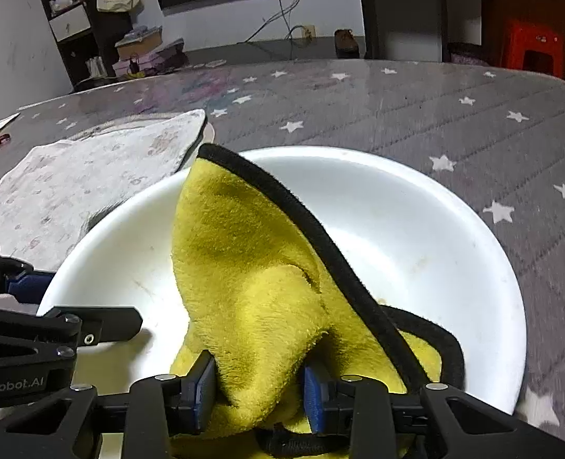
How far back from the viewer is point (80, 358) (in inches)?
6.62

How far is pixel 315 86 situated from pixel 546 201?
12.00 inches

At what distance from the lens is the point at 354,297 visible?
13.6 centimetres

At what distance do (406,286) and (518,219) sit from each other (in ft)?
0.361

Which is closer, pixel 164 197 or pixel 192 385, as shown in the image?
pixel 192 385

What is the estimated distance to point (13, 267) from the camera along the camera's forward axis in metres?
0.168

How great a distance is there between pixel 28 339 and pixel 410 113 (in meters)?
0.369

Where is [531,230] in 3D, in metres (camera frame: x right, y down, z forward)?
(0.166, -0.003, 0.222)

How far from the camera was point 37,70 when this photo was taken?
6.743 ft

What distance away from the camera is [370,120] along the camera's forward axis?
1.193 ft

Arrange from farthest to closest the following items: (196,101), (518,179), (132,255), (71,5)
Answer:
(71,5) > (196,101) > (518,179) > (132,255)

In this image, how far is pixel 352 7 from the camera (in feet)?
6.444

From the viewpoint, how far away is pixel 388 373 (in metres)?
0.127

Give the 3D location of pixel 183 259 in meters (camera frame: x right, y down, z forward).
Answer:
(-0.035, 0.010, 0.137)

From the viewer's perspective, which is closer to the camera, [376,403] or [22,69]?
[376,403]

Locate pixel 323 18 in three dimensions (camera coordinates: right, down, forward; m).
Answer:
(0.253, -1.250, 2.064)

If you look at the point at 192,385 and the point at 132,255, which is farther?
the point at 132,255

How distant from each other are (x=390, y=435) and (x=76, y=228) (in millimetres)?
314

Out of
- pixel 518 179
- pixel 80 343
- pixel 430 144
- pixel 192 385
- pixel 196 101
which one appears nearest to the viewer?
pixel 192 385

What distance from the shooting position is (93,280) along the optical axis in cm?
19.6

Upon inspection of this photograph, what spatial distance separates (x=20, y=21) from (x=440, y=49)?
2.525 meters

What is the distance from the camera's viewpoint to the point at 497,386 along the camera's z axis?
0.117m

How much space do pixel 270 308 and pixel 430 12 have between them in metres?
2.130
